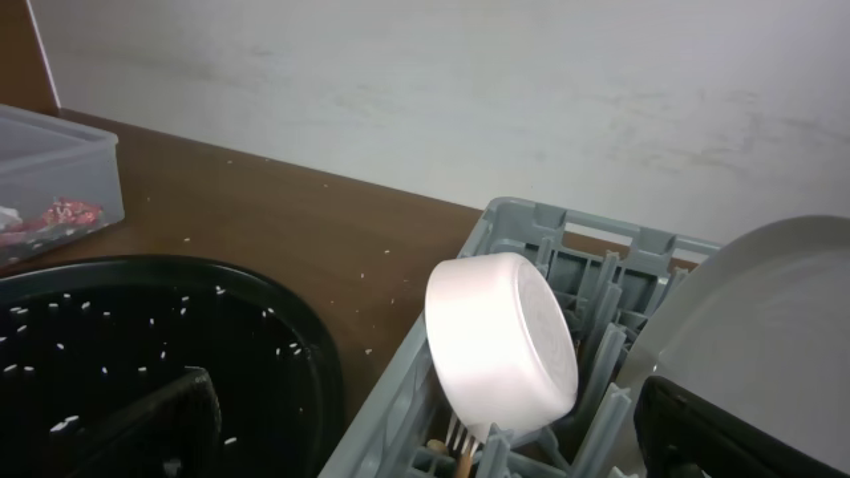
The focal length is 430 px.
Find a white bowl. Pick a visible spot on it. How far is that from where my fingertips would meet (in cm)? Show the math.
Where the fingertips would meet: pixel (420, 396), depth ≈ 9.5 cm
White bowl: pixel (500, 340), depth ≈ 21.8 cm
Ahead = object depth - fingertip depth = 21.8 - 9.5 = 12.3 cm
Right of the fingertips ≈ 4.0 cm
Down from the fingertips ≈ 1.7 cm
Distance = √(ahead² + right² + down²) = √(12.3² + 4.0² + 1.7²) = 13.0 cm
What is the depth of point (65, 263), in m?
0.39
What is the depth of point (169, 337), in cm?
34.1
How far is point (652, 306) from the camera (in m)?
0.40
